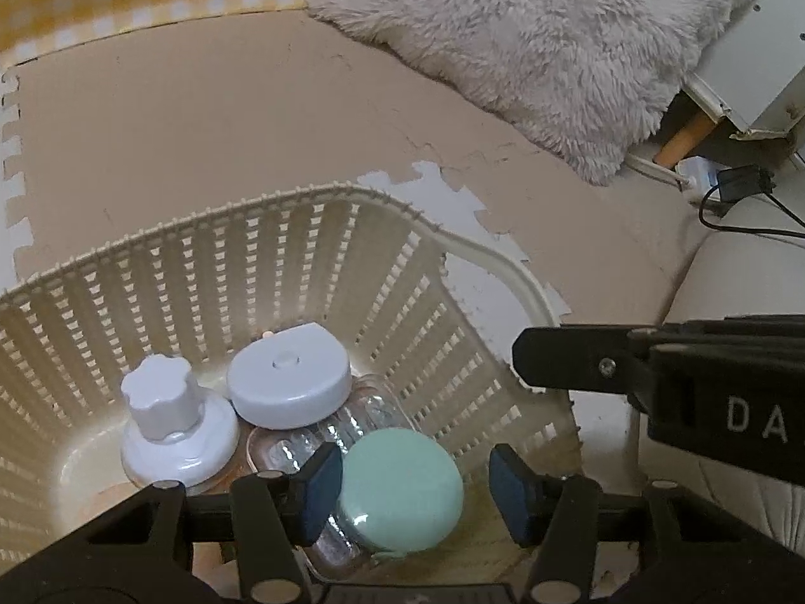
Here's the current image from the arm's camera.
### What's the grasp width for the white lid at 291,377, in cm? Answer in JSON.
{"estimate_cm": 5.0}

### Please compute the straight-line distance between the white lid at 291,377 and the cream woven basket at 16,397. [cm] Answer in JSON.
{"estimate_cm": 11.2}

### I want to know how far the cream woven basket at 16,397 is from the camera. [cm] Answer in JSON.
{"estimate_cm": 12.7}

